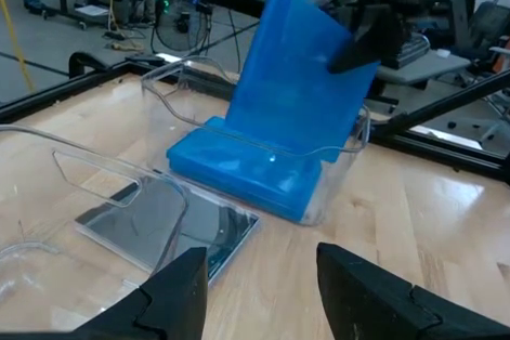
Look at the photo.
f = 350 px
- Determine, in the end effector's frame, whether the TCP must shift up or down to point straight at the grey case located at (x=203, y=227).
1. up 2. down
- 2. down
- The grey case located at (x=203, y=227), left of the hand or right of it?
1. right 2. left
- 2. left
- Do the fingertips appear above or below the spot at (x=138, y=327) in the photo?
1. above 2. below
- 1. above
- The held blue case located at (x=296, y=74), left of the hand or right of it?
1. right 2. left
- 1. right
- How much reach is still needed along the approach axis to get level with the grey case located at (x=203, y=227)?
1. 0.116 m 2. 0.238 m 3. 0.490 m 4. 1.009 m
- 2. 0.238 m
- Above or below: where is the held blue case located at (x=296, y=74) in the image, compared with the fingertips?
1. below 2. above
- 2. above
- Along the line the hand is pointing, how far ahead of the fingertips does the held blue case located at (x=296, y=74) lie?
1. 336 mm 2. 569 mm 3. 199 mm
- 1. 336 mm
